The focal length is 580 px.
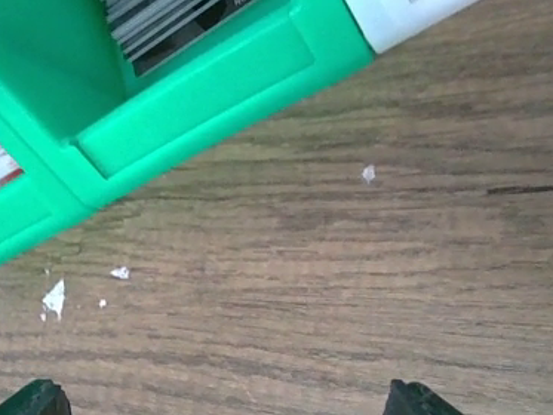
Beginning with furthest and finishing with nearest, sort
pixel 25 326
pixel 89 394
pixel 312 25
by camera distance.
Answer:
pixel 25 326, pixel 89 394, pixel 312 25

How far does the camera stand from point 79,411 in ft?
0.811

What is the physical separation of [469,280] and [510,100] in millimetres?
58

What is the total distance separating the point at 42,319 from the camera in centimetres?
26.8

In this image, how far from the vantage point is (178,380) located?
0.227 metres

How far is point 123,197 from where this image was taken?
0.257 m

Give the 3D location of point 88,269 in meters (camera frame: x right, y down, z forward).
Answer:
(-0.087, 0.028, 0.260)

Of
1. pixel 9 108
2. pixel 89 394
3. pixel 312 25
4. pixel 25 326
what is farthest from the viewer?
pixel 25 326

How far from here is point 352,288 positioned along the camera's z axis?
0.201m

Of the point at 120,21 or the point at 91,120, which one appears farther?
the point at 120,21

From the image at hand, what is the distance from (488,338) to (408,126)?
7.3cm

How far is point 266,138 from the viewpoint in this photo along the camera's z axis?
0.228m

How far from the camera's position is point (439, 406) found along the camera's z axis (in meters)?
0.083

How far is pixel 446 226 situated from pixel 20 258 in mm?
207

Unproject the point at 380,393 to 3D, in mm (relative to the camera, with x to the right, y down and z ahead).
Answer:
(33, 60, 191)

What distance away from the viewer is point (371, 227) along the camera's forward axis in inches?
7.95

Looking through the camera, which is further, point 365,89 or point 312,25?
point 365,89

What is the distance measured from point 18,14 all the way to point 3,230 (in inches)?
3.49

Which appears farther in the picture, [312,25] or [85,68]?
[85,68]

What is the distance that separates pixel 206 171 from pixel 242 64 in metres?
0.063

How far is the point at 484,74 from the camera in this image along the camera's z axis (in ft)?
0.636

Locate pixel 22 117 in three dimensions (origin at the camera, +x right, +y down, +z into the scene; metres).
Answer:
(-0.090, -0.032, 0.198)

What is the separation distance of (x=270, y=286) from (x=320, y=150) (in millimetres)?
54
